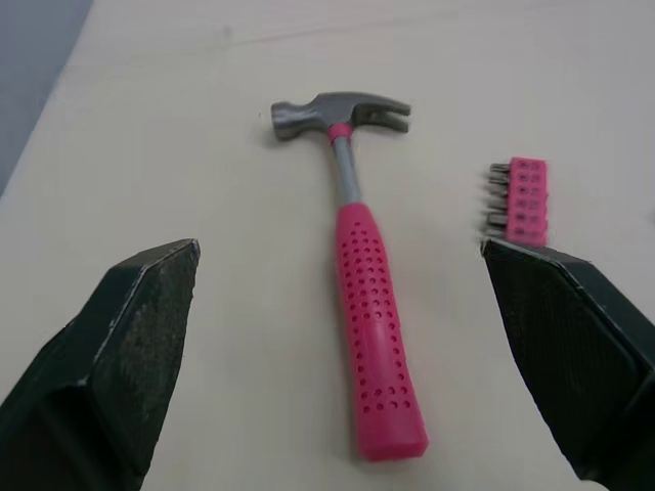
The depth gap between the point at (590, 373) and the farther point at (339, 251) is 0.113 m.
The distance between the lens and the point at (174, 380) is 0.079 m.
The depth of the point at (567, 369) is 0.067 m.
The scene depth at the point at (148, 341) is 0.068 m.
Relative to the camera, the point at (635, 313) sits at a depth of 0.061 m.
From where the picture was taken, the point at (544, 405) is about 0.073 m away.
